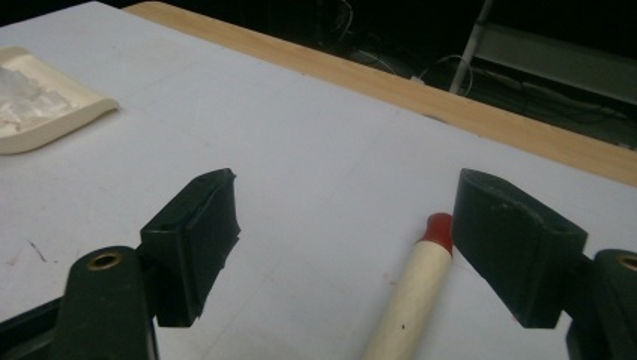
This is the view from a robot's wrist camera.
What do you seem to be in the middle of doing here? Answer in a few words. Reaching to pick up a red-tipped stick
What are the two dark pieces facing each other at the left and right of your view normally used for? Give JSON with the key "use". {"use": "gripping and holding objects"}
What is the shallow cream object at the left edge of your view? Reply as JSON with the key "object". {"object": "tray"}
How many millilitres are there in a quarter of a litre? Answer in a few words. 250 millilitres
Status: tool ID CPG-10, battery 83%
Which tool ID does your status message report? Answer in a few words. CPG-10
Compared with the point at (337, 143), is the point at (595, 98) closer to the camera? no
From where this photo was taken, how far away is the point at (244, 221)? Maybe 22.7 centimetres.
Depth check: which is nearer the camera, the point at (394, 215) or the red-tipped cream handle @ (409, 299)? It looks like the red-tipped cream handle @ (409, 299) is nearer.
